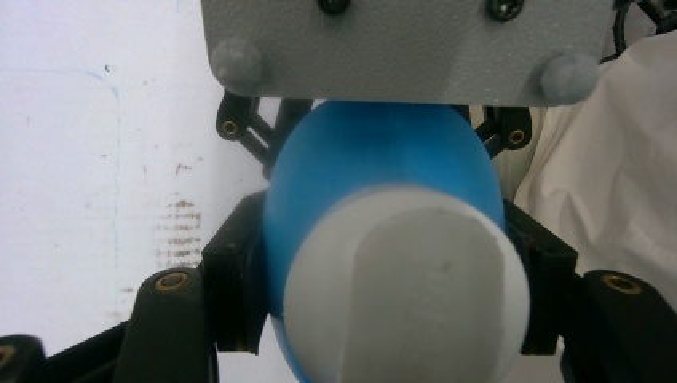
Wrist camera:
Operator: What distance is the blue bottle located at (376, 168) from the camera at? No need to be exact.
Robot: ~7 centimeters
Operator: What is the depth value of the surface at (182, 126)? No need to be exact.
Robot: ~32 centimeters
Operator: Is the surface at (307, 299) in front of the surface at (88, 208), as seen from the camera? Yes or no?
Robot: yes
Operator: Which is the closer of the two, the surface at (602, 142) or the surface at (95, 217)?
Robot: the surface at (95, 217)
Operator: Which lies at the greater depth: the surface at (524, 229) or the surface at (299, 82)?
Robot: the surface at (524, 229)
